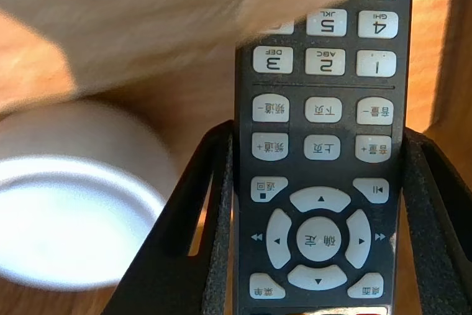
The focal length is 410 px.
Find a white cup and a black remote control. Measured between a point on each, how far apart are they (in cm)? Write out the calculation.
White cup: pixel (56, 202), depth ≈ 13.9 cm
Black remote control: pixel (319, 182), depth ≈ 10.5 cm
Gap across the image ≈ 8.8 cm
Depth gap = 13.9 − 10.5 = 3.4 cm
Distance = √(gap across the image² + depth gap²) = √(8.8² + 3.4²) = 9.4 cm
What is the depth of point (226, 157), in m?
0.097
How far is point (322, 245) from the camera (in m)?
0.106
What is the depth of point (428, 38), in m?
0.187
